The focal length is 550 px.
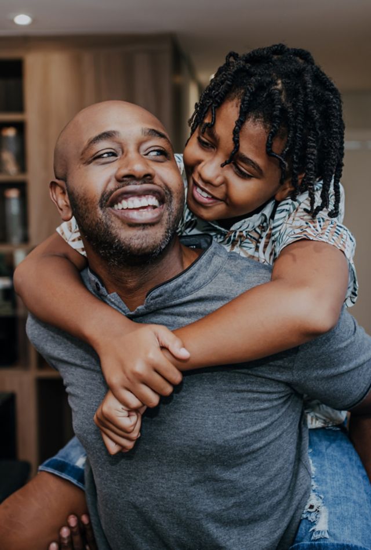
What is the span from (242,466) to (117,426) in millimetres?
261

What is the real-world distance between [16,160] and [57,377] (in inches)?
51.7

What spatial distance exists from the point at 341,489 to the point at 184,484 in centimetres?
34

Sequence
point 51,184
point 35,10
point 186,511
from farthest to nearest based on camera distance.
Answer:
point 35,10 > point 51,184 > point 186,511

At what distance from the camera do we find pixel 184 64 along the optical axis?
143 inches

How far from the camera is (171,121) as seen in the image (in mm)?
3049

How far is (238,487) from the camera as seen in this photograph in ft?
3.31

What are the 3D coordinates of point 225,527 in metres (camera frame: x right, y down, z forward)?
(0.07, 0.46, 1.01)

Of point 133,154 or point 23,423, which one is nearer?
point 133,154

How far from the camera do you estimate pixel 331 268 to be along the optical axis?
38.0 inches

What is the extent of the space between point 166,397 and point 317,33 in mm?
2891

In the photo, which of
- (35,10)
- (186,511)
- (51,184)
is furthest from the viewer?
(35,10)

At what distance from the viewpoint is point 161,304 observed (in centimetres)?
104

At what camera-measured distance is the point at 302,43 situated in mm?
3436

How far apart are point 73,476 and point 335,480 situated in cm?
63

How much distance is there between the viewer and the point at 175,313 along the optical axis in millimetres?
1043

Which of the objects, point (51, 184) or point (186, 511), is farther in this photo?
point (51, 184)

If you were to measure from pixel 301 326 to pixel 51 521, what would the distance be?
85 cm

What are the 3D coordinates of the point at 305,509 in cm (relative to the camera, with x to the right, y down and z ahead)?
(24, 46, 109)

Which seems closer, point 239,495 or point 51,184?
point 239,495

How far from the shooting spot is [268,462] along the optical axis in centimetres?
103

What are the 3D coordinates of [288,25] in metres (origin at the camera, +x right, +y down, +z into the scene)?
(0.57, -1.38, 3.07)

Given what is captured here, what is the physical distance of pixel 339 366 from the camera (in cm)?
99
